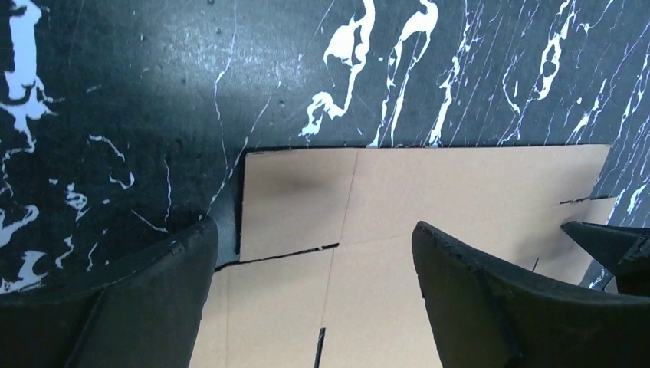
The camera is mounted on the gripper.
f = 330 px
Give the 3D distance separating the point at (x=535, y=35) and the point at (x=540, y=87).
1.5in.
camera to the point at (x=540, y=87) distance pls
9.2in.
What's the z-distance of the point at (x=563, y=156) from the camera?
11.2in.
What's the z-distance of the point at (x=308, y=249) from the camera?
7.2in.
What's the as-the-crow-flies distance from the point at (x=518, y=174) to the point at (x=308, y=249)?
7.3in.
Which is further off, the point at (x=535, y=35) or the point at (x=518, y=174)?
The point at (x=518, y=174).
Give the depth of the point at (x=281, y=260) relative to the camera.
6.9in.
